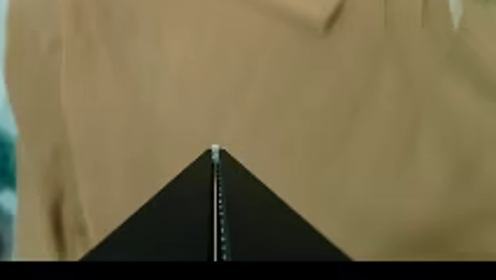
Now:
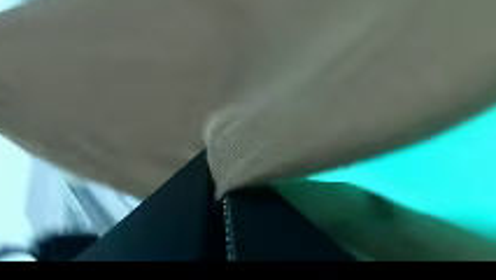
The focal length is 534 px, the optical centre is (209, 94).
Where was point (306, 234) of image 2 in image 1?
on the gripper
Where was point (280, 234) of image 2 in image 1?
on the gripper
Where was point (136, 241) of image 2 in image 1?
on the gripper
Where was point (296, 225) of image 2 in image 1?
on the gripper
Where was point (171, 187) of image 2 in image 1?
on the gripper
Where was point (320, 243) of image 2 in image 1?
on the gripper
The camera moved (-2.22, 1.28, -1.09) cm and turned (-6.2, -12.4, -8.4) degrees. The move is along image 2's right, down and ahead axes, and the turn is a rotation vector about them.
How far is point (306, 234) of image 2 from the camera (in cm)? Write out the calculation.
In image 1: it moves with the camera, so can't triangulate
Depth ≈ 11.3 cm
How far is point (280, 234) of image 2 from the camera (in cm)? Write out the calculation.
In image 1: it moves with the camera, so can't triangulate
Depth ≈ 11.3 cm
